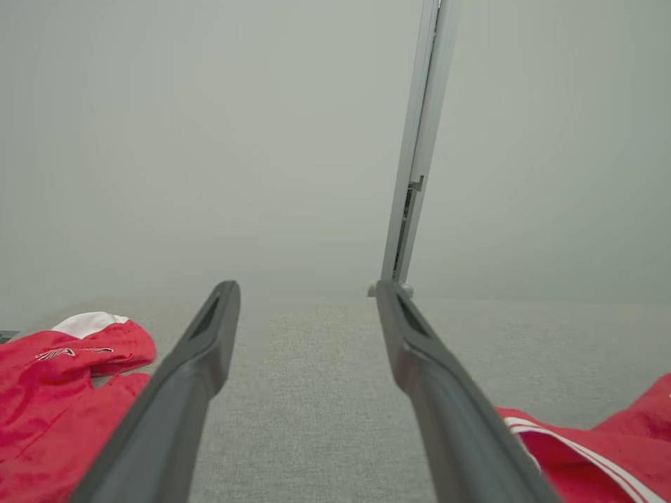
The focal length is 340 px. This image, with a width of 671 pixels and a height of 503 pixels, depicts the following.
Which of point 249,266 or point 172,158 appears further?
point 249,266

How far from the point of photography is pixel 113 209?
0.703 m

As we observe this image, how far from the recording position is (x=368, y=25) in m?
0.657

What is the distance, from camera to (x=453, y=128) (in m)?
0.741

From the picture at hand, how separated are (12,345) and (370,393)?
33.0 centimetres

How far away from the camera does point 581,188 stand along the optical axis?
817 mm

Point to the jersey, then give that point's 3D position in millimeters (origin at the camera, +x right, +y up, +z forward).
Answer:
(660, 447), at (218, -132, 227)

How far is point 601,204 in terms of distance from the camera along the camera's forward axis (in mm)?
836

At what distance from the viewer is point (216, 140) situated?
686 mm

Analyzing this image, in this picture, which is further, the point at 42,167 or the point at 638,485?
the point at 42,167

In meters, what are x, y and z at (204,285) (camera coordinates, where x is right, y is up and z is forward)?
(-0.309, -0.079, 0.787)

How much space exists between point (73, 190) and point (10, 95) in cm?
19.8

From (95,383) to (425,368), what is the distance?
0.314 meters

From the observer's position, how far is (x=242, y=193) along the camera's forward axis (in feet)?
2.389

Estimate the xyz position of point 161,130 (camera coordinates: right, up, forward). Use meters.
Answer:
(-0.343, 0.240, 0.665)

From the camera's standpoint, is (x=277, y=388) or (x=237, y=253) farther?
(x=237, y=253)

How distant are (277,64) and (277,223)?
0.311 meters

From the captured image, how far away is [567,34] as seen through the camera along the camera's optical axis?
701 millimetres
